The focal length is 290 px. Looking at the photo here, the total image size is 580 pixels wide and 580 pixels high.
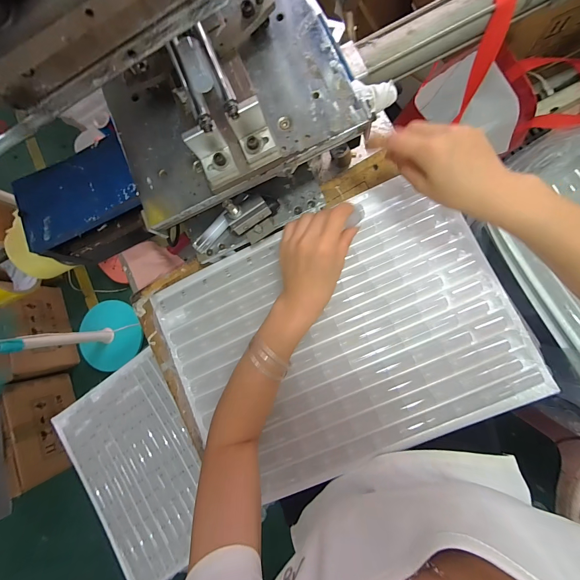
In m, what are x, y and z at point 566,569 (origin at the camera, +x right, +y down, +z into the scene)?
(0.154, 0.156, 0.159)

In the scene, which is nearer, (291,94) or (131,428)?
(291,94)

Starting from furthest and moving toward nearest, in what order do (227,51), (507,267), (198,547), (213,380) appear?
1. (507,267)
2. (213,380)
3. (227,51)
4. (198,547)

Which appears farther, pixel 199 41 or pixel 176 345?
pixel 176 345

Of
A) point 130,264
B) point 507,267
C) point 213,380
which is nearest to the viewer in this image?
point 213,380

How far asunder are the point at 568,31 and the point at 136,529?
138.4cm

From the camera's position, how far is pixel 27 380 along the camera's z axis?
989 mm

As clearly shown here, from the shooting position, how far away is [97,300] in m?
1.211

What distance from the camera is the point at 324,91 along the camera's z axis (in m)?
0.290

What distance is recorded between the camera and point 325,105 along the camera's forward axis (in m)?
0.289

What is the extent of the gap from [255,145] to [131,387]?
0.667 meters

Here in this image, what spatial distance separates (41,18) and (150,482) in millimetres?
821

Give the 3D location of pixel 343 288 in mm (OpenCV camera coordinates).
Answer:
(75, -3, 404)

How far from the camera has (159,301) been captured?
436 mm

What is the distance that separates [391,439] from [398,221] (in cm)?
29.4

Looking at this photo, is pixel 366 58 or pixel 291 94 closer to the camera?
pixel 291 94

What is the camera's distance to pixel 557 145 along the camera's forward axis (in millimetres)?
512

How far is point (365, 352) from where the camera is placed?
39.5cm

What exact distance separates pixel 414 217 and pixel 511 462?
1.087 ft

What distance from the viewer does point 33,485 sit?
0.934m

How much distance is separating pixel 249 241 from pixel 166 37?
23.6 centimetres

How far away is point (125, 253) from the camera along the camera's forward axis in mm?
513

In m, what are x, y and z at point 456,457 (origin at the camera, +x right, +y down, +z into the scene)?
(0.209, 0.210, 0.360)
